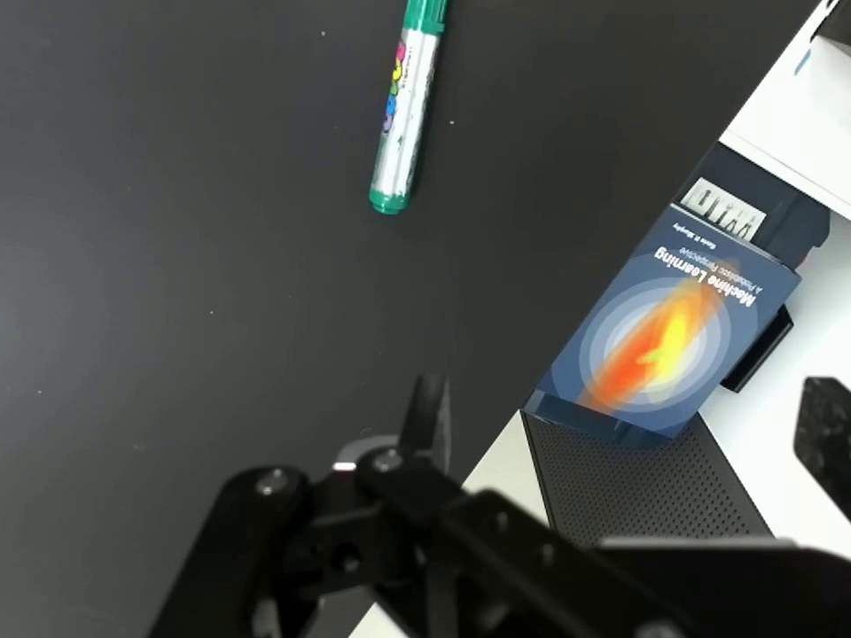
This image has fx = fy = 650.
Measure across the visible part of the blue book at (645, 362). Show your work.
Actual size ~ 28.3 cm
Endpoints: (593, 434), (737, 238)
Apparent size = sqrt((737 - 593)**2 + (434 - 238)**2) = 243 px
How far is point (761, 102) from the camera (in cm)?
55.6
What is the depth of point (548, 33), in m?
0.30
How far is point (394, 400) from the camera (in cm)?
40.6
